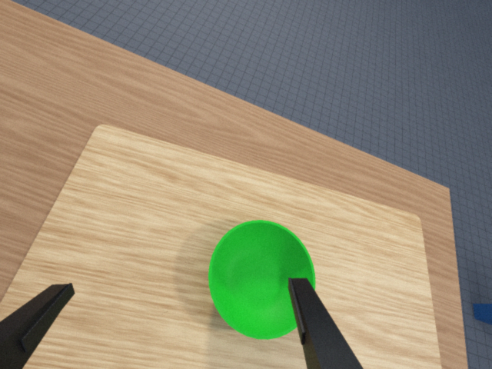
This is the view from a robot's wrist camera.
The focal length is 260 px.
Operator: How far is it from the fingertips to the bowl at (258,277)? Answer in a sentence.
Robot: The bowl is 8.5 inches away.
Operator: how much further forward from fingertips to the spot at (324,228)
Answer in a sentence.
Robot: I'd say 8.9 inches.
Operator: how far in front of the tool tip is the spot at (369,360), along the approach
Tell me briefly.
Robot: Roughly 5.1 inches ahead of the tips.
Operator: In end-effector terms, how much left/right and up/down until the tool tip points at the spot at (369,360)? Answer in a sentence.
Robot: Translate 6.4 inches right and 8.7 inches down.
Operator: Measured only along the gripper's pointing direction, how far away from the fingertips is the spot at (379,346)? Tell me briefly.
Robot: Looks like 5.6 inches.
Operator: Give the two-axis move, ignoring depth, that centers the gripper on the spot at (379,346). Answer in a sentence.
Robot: Move the gripper 7.0 inches right and 8.5 inches down.
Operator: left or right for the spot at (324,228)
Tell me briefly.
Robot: My answer: right.
